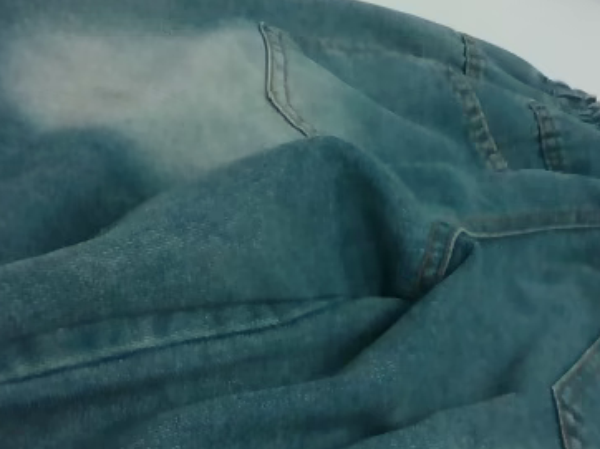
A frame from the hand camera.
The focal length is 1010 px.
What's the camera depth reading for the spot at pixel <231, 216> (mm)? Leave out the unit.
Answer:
299
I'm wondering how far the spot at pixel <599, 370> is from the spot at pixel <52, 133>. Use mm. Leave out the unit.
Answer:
227
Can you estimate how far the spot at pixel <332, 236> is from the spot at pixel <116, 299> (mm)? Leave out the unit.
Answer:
105
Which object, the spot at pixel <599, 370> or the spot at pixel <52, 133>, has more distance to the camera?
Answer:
spot at pixel <599, 370>
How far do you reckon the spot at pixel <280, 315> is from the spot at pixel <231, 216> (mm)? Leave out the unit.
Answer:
36
